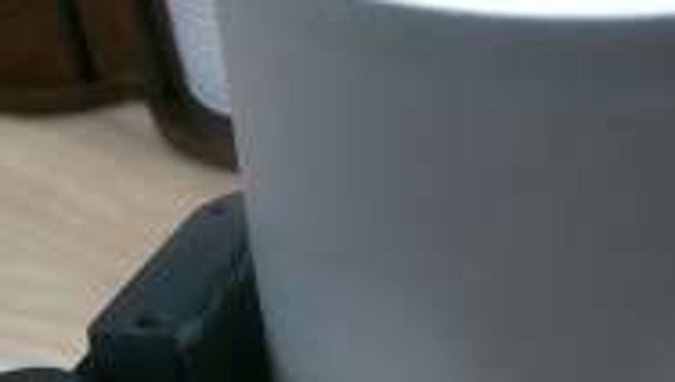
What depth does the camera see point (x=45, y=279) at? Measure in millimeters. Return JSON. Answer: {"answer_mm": 258}
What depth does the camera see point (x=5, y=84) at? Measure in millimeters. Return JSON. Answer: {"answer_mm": 326}
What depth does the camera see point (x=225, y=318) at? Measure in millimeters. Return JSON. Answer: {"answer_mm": 72}
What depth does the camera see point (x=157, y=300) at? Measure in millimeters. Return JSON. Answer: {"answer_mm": 71}
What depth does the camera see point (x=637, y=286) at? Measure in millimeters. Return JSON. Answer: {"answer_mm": 48}
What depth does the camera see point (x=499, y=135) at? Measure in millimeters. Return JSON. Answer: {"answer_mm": 45}
